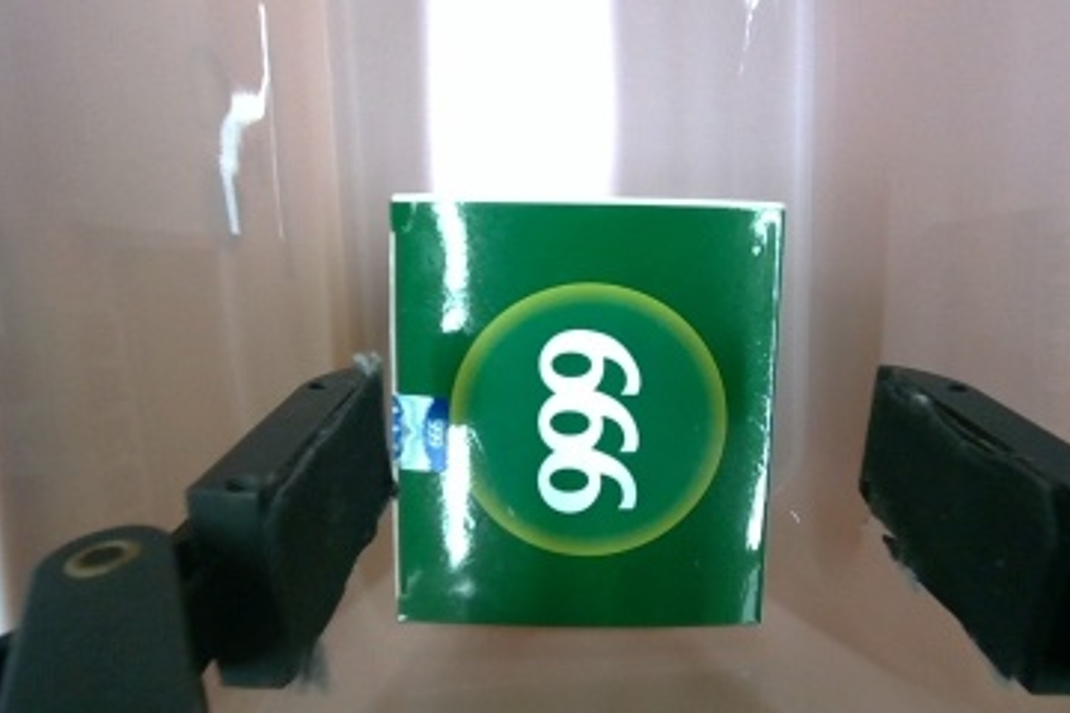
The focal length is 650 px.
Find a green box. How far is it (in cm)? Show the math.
Location: (587, 310)
Opposite edges: (581, 625), (587, 203)
Span in pixels = √((587 - 581)² + (625 - 203)²) = 422 px
Real span ≈ 8.3 cm
Distance from the camera = focal length × real span / span in pixels = 650 × 8.3 / 422 = 12.8 cm
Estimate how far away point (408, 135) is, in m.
0.192
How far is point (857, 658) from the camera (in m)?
0.219
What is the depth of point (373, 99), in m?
0.190
